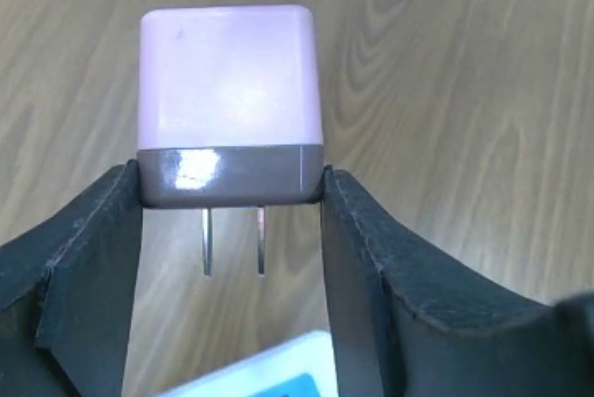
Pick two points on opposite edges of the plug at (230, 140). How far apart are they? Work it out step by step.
Actual size: about 4.0 cm
Edges: (138, 143), (322, 138)
Size in pixels = sqrt((322 - 138)^2 + (143 - 138)^2) = 184 px
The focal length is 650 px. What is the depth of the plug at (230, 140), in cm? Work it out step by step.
Distance from the camera = focal length * actual size / size in pixels = 650 * 4.0 / 184 = 14.1 cm
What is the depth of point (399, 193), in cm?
28.8
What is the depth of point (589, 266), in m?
0.279
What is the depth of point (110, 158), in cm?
28.5
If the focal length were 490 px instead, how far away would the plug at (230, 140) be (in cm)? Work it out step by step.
Distance from the camera = focal length * actual size / size in pixels = 490 * 4.0 / 184 = 10.7 cm
